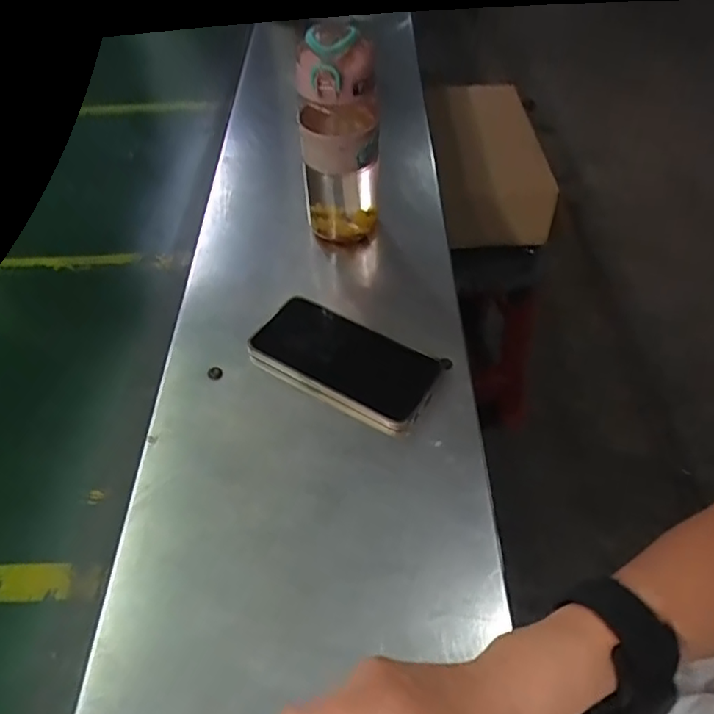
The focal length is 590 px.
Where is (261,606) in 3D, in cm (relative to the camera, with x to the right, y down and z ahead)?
(-6.2, 16.0, 37.7)

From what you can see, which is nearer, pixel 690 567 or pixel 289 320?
pixel 690 567

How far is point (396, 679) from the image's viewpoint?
0.253m

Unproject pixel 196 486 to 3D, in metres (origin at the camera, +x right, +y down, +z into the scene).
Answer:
(-0.119, 0.096, 0.435)

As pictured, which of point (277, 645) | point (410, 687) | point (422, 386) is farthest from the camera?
point (422, 386)

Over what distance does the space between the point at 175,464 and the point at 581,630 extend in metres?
0.301

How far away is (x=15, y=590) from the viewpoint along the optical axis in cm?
41.5

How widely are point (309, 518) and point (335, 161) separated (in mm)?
309

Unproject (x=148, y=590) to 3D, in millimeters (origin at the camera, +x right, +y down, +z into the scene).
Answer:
(-138, 154, 388)

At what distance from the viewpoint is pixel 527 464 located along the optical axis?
1217mm

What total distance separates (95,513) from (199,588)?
125 mm

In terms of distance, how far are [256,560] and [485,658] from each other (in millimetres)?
171

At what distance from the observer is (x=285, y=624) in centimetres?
37.2

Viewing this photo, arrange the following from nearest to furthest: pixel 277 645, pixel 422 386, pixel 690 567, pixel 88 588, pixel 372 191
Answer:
pixel 690 567
pixel 277 645
pixel 88 588
pixel 422 386
pixel 372 191

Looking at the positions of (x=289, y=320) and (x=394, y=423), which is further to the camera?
(x=289, y=320)

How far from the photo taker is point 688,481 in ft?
3.921

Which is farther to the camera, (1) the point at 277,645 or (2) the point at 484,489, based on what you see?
(2) the point at 484,489

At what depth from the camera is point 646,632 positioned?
282mm

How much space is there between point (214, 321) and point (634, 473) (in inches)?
38.95

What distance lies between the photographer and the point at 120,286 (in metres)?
0.628

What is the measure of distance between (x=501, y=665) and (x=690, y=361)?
120.5 centimetres

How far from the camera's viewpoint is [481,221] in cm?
81.6

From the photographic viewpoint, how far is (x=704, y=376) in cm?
128.3
